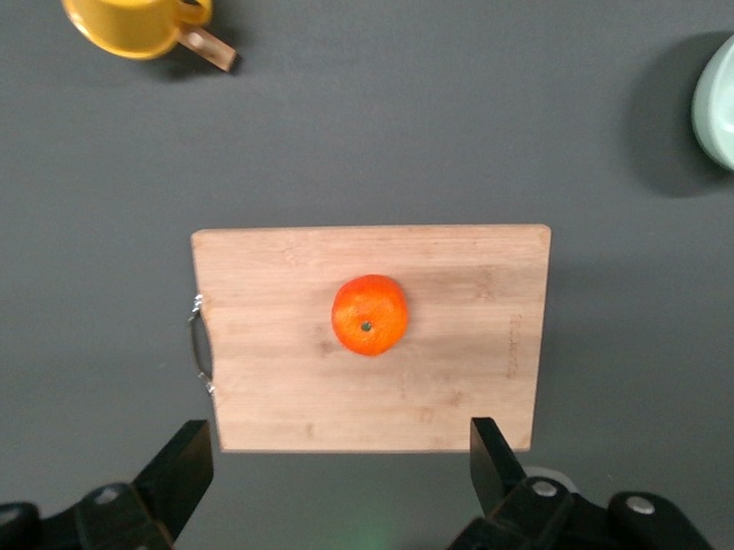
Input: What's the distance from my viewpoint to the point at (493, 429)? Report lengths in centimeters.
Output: 13.9 cm.
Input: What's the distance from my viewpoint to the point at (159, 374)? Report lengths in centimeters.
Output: 46.7 cm.
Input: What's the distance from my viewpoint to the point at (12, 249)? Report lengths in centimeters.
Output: 43.2 cm.
